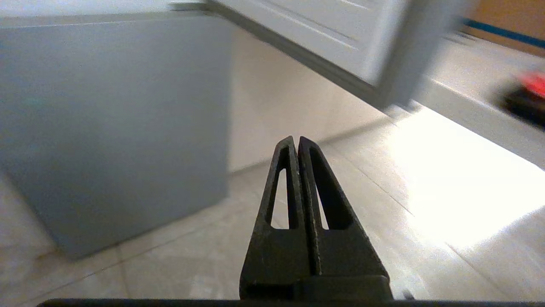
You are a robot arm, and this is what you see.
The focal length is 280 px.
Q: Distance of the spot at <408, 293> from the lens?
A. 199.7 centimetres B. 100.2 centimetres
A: B
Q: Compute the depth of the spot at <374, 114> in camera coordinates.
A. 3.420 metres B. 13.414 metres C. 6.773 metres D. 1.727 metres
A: D
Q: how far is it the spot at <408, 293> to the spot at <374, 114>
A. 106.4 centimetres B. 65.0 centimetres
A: A
